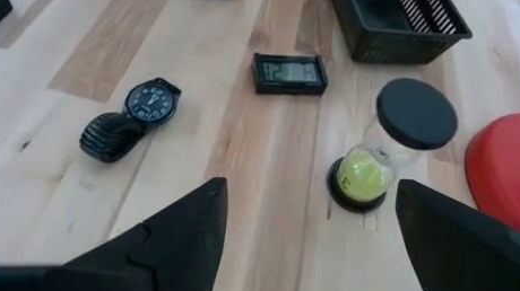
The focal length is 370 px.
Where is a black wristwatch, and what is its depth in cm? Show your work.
Position in the image: (115, 130)
Opposite edges: (88, 153), (173, 86)
Span in pixels = √((173 − 88)² + (153 − 86)²) = 108 px
Real span ≈ 7.8 cm
Distance = focal length × real span / span in pixels = 370 × 7.8 / 108 = 26.7 cm
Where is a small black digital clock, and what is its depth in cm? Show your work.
Position in the image: (286, 75)
Opposite edges: (253, 73), (325, 76)
Span in pixels = √((325 − 253)² + (76 − 73)²) = 72 px
Real span ≈ 6.4 cm
Distance = focal length × real span / span in pixels = 370 × 6.4 / 72 = 32.9 cm
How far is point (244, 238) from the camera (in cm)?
24.4
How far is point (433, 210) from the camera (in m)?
0.09
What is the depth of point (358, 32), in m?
0.34
